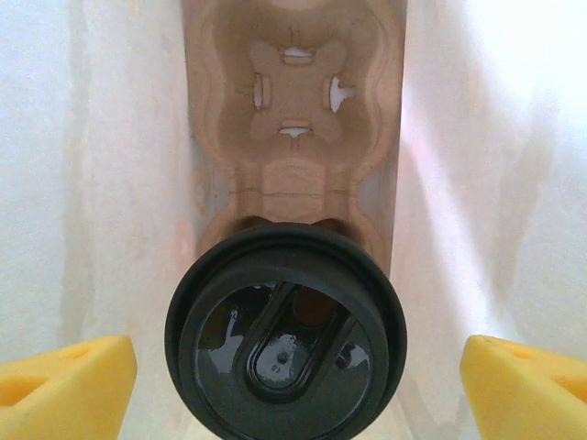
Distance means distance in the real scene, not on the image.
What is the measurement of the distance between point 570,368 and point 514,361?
10mm

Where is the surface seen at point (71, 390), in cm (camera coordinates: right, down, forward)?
(-4.4, 3.4, 6.9)

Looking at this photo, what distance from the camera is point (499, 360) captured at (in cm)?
7.7

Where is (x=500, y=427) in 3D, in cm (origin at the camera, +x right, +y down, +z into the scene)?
(4.4, 4.6, 7.8)

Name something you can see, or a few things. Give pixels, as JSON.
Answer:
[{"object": "takeout coffee", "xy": [286, 335]}, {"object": "brown pulp carrier", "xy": [295, 110]}, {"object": "paper bag", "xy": [120, 183]}]

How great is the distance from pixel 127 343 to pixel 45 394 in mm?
27

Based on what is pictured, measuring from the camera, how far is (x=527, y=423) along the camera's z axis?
0.069 metres

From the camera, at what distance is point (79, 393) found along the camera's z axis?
71mm

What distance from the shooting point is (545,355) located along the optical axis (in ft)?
0.252

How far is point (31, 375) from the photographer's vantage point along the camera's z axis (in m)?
0.070

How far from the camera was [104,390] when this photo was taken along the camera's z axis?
7.9cm

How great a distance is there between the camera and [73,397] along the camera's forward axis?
6.9 cm

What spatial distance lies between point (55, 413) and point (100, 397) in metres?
0.014

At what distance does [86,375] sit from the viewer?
0.241 feet
